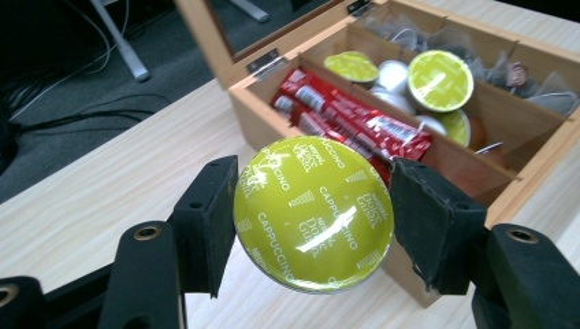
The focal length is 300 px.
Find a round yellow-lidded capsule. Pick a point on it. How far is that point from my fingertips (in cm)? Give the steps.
Where the fingertips would meet: pixel (315, 184), depth ≈ 11.4 cm
Round yellow-lidded capsule: pixel (312, 207), depth ≈ 8.2 cm
Ahead = object depth - fingertip depth = 8.2 - 11.4 = -3.2 cm
Right of the fingertips ≈ -0.3 cm
Down from the fingertips ≈ 0.4 cm
Straight-line distance = sqrt(ahead^2 + right^2 + down^2) = sqrt((-3.2)^2 + (-0.3)^2 + 0.4^2) = 3.2 cm
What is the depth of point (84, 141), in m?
1.407
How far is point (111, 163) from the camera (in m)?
0.337
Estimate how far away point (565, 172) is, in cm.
26.4
